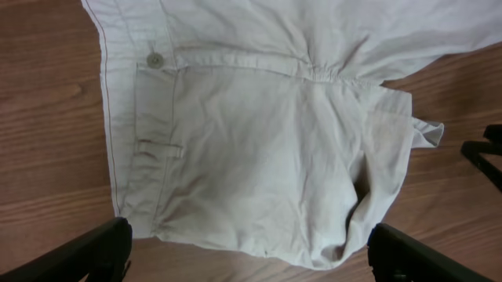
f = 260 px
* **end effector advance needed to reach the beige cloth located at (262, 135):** 22.0 cm
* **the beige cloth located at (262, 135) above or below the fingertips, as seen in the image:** above
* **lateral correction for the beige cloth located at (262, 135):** right
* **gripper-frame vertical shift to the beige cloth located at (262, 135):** 6.2 cm down
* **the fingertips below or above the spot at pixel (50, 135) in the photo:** below
